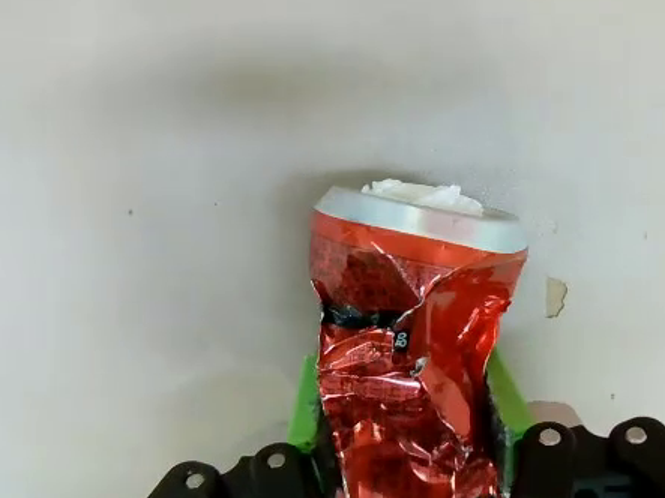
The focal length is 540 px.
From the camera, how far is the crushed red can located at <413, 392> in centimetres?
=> 12.2 centimeters
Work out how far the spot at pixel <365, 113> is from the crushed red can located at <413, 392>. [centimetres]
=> 7.7 centimeters
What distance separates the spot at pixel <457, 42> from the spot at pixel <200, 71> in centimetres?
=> 7.4 centimeters
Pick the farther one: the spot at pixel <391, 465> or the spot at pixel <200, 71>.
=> The spot at pixel <200, 71>
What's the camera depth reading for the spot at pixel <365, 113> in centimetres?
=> 14.9 centimeters
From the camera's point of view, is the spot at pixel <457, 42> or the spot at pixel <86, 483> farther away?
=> The spot at pixel <86, 483>
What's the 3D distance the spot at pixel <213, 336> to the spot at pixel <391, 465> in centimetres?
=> 6.7 centimeters
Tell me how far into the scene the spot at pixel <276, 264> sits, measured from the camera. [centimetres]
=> 15.6 centimeters
